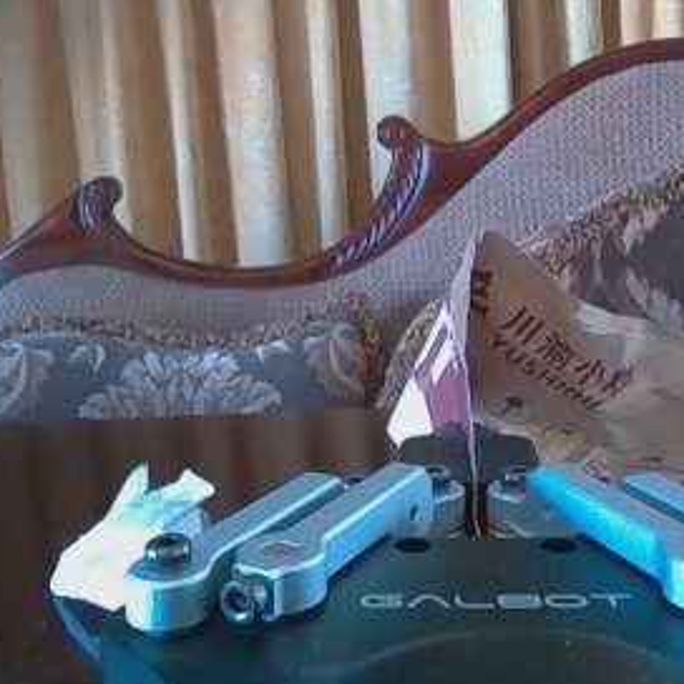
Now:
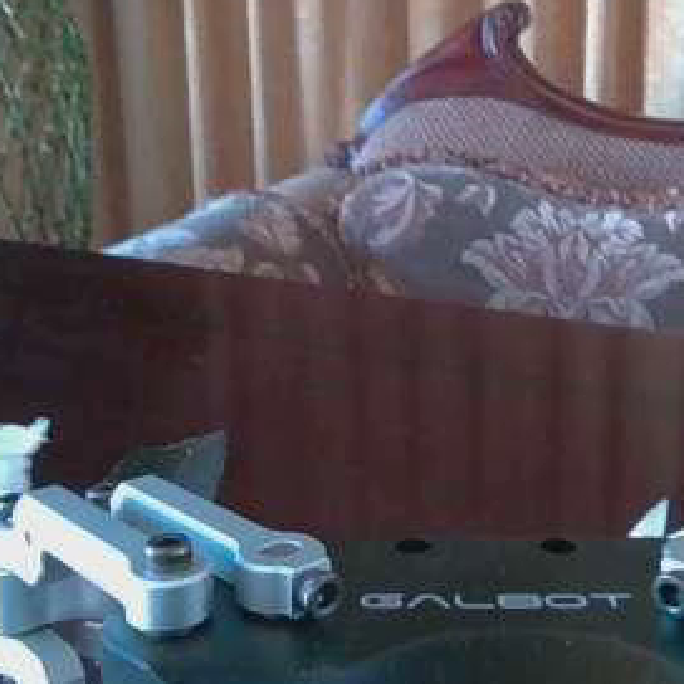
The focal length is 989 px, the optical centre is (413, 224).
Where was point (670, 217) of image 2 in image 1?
[259, 350]
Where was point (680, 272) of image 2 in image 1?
[272, 395]
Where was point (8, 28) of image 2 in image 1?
out of view
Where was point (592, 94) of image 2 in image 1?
[187, 252]
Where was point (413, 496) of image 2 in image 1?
[22, 527]
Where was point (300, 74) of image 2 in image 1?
out of view
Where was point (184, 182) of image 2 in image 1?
out of view
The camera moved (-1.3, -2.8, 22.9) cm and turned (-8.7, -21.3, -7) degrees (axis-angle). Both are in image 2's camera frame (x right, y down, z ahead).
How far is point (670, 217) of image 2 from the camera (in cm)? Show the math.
Match in image 1: (259, 350)
Lens distortion: small
With the camera's turn undone = (259, 350) rotated by (8.7, 21.3, 7) degrees = (626, 201)
Parallax in x = 626 - 670 = -44 px
Pixels from centre = 626 - 413 = 213 px
Depth = (focal length * move right - pixels from centre * move ahead) / parallax = (989 * (-1.3) - 213 * 22.9) / (-44) = (-1285.7 - 4877.7) / (-44) = -6163.4 / (-44) = 140.1 cm
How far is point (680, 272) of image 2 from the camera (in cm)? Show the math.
Match in image 1: (272, 395)
Lens distortion: small
With the camera's turn undone = (272, 395) rotated by (8.7, 21.3, 7) degrees = (633, 247)
Parallax in x = 633 - 680 = -47 px
Pixels from centre = 633 - 413 = 220 px
Depth = (focal length * move right - pixels from centre * move ahead) / parallax = (989 * (-1.3) - 220 * 22.9) / (-47) = (-1285.7 - 5038) / (-47) = -6323.7 / (-47) = 134.5 cm
